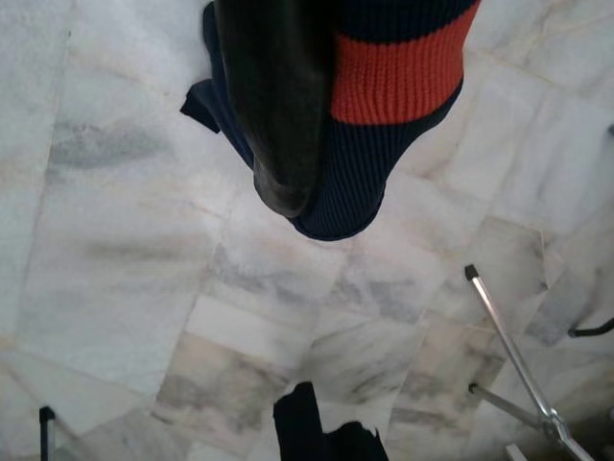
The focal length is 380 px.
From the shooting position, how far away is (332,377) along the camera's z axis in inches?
38.99

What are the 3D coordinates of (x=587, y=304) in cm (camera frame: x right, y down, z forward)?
(75.4, 19.3, 101.9)

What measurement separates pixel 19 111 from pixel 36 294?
1.163 ft

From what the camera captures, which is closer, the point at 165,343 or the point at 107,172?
the point at 107,172

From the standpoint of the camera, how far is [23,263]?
71.9 centimetres

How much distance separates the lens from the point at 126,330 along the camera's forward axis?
82.2 centimetres

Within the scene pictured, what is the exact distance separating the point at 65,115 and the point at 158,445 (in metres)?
0.844

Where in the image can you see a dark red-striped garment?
[392,86]

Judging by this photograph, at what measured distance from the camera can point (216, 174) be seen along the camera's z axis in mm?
712

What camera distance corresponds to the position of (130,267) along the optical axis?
0.757m

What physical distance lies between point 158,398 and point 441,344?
2.385 feet

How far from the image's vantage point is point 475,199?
0.820m

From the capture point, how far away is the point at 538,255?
91.7 cm

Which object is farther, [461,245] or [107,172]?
[461,245]

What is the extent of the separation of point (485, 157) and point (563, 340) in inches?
25.49

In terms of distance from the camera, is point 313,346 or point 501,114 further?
point 313,346

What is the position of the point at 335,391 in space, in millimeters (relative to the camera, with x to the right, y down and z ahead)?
(74, 422, 1016)

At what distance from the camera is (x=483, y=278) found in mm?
918
